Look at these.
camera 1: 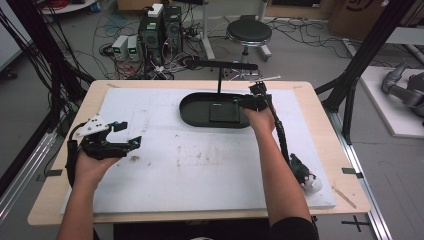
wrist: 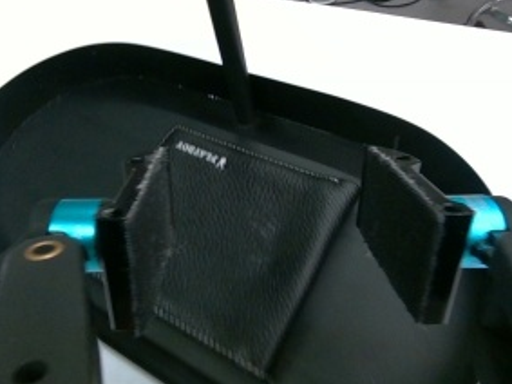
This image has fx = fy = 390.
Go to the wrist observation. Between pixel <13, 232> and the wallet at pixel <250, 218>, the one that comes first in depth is the wallet at pixel <250, 218>.
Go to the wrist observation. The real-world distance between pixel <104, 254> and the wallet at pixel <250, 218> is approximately eleven centimetres.
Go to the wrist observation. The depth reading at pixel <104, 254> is eight centimetres.
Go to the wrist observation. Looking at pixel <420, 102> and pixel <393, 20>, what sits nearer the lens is pixel <420, 102>.
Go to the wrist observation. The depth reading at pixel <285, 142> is twenty-two centimetres.
